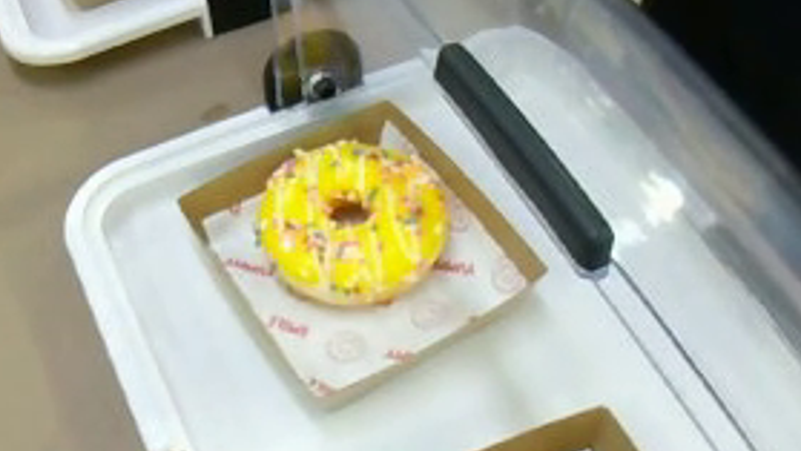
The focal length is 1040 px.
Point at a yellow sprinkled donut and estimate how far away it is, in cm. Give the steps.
Location: (354, 214)
Edges: (259, 222), (446, 222)
Span in the image = 446 - 259 = 187 px
Real span: about 9.2 cm
Distance = focal length * real span / span in the image = 1040 * 9.2 / 187 = 51.2 cm
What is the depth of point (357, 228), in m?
0.500
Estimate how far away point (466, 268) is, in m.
0.507
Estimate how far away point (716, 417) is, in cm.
27.1
